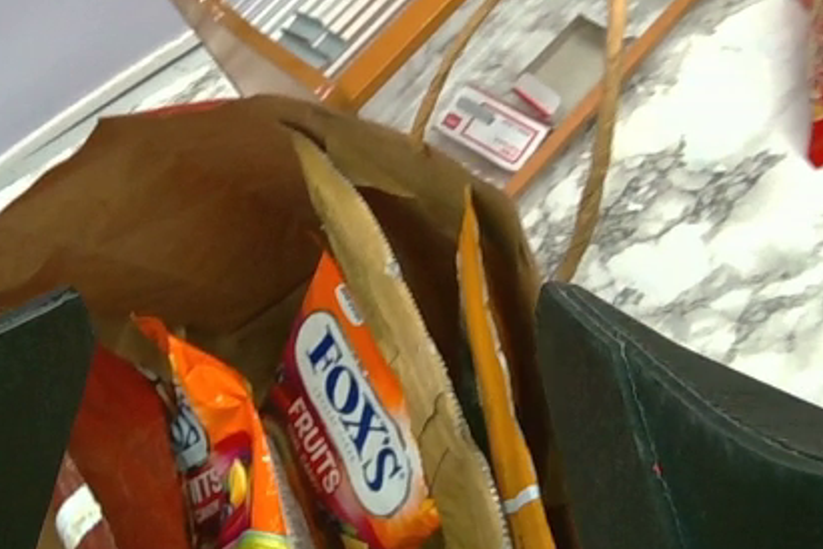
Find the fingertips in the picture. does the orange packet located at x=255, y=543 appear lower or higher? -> lower
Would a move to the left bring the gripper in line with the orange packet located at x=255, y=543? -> yes
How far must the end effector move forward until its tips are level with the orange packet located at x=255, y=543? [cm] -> 0.7 centimeters
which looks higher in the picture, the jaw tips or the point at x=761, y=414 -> the jaw tips
